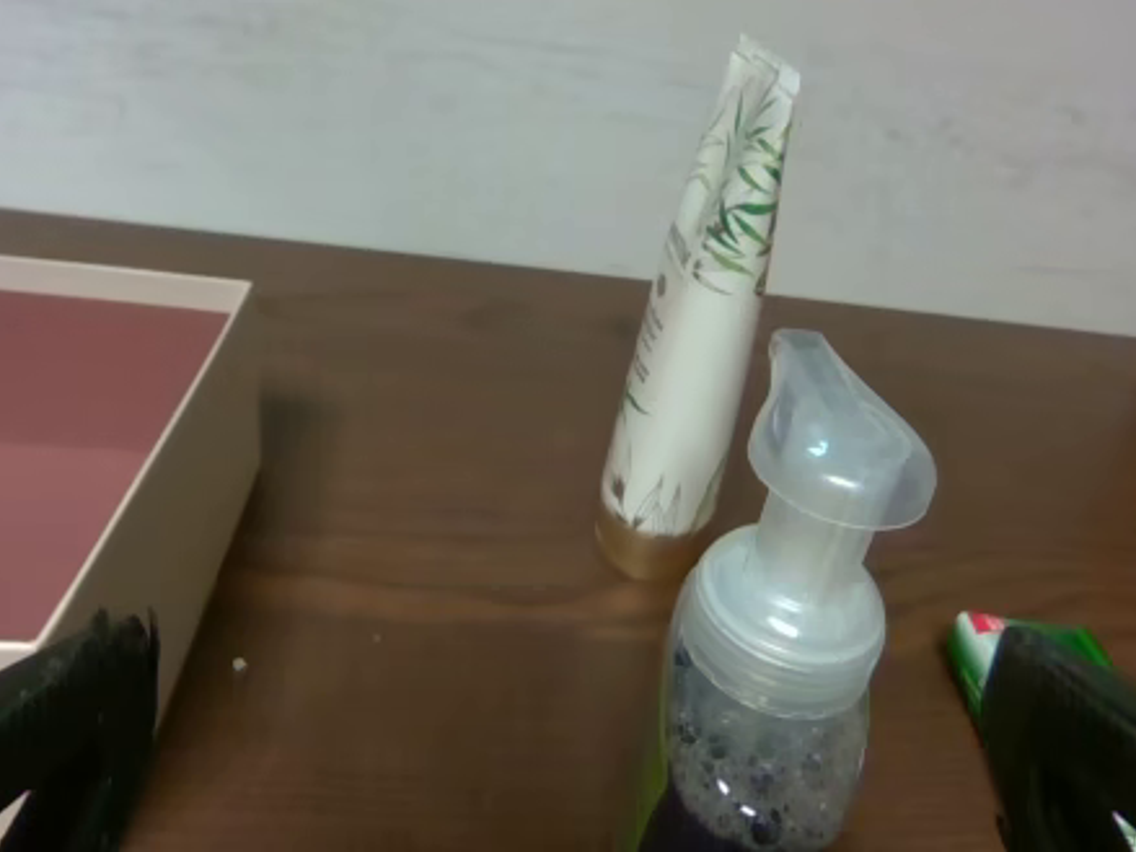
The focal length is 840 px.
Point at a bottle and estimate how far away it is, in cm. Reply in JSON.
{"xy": [777, 620], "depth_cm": 16.6}
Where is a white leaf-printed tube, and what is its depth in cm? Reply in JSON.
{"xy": [674, 423], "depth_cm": 31.4}
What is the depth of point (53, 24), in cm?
51.7
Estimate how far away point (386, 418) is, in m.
0.431
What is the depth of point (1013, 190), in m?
0.604
